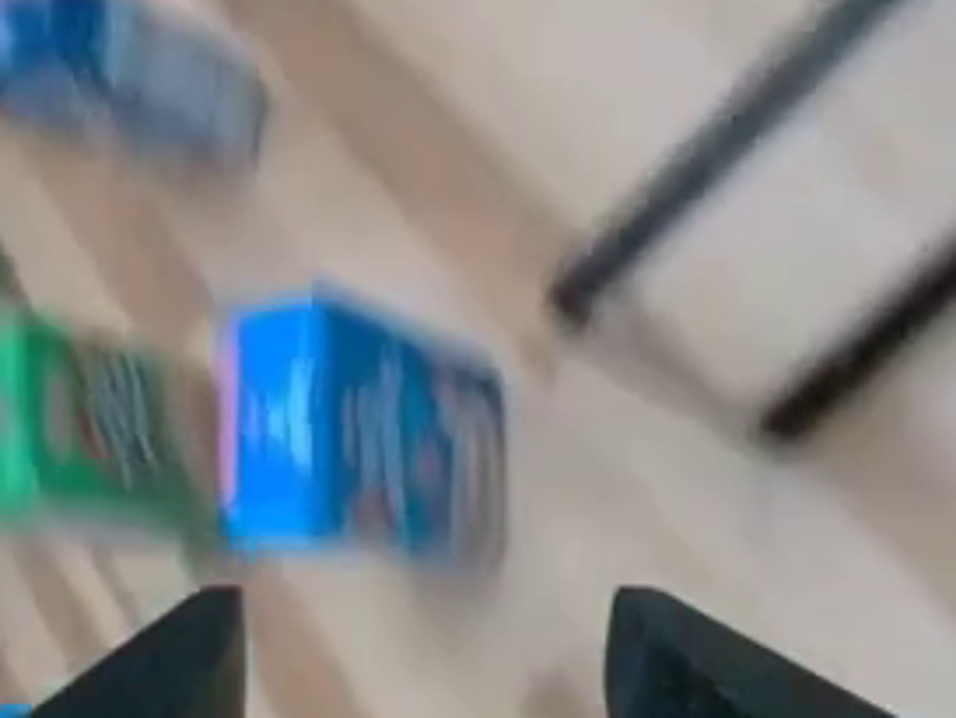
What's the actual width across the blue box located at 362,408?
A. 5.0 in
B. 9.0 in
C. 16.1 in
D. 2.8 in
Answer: D
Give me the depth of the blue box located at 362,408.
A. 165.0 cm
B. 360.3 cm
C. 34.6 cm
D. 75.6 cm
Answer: C
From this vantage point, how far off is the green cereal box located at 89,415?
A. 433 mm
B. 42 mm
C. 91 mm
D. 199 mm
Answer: A
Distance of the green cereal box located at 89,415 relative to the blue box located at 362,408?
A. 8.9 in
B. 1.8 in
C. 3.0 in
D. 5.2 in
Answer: D
